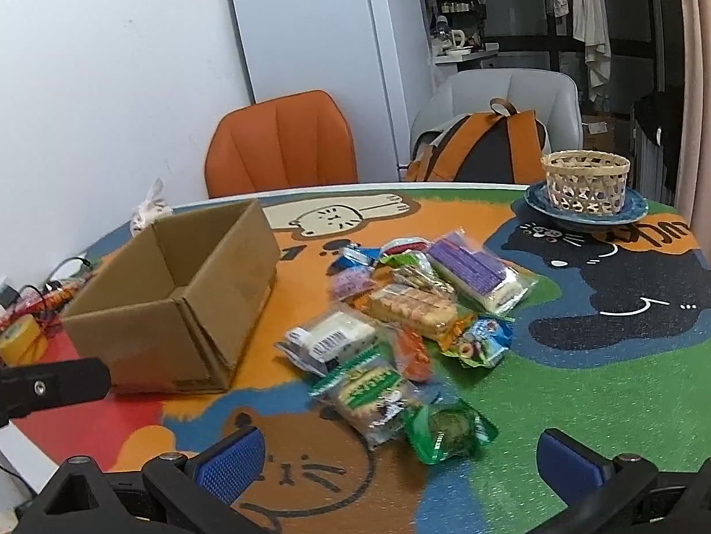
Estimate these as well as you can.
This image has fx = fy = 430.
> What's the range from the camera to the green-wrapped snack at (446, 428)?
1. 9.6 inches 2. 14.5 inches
1
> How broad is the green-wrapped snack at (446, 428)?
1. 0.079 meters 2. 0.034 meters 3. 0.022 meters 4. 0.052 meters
2
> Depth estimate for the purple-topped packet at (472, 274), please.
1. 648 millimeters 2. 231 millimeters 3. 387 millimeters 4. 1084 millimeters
3
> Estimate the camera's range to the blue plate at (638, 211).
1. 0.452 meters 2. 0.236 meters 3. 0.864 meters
1
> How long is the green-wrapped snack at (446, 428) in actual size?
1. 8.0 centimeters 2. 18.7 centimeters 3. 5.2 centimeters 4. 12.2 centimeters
3
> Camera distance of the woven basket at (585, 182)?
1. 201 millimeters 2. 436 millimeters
2
